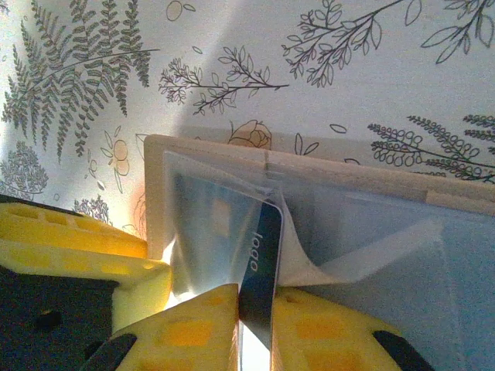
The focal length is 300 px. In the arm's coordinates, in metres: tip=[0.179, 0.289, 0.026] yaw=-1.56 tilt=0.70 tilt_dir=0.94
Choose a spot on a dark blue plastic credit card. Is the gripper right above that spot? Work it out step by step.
Dark blue plastic credit card: at (261, 259)
Spot straight below the gripper: (253, 300)
Error right in the image ≈ 0.005 m
Error up in the image ≈ 0.015 m
Image right, in the arm's axes = (cos(yaw), sin(yaw)) = (cos(-1.56), sin(-1.56)) = (0.011, -1.000)
Image up, in the arm's axes = (-sin(yaw), cos(yaw)) = (1.000, 0.011)
Move = error right × image right + error up × image up = 0.005 × (0.011, -1.000) + 0.015 × (1.000, 0.011) = (0.015, -0.005) m
Goal = tip + move = (0.179, 0.289) + (0.015, -0.005) = (0.194, 0.284) m
Distance to move = √(0.015² + (-0.005)²) = 0.016 m
Lined up (within 0.02 m)? 0.016 < 0.02, so yes
